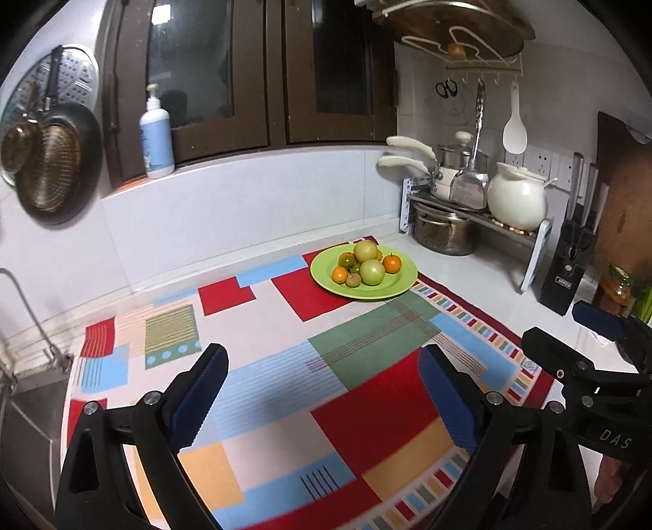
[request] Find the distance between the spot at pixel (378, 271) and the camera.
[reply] It's roughly 45.9 centimetres from the lens.
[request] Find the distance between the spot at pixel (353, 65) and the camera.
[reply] It's roughly 48.8 centimetres from the lens.
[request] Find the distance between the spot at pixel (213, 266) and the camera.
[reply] It's roughly 48.9 centimetres from the lens.
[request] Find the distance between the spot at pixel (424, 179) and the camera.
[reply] It's roughly 64.9 centimetres from the lens.
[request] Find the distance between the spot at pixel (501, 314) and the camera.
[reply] It's roughly 38.5 centimetres from the lens.
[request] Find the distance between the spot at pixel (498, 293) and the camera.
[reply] It's roughly 44.5 centimetres from the lens.
